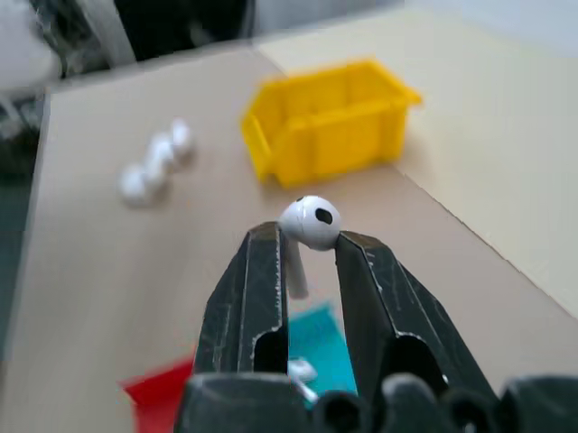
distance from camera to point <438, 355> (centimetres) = 6
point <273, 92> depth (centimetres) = 40
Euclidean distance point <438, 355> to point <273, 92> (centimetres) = 38
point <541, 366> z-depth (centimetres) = 23
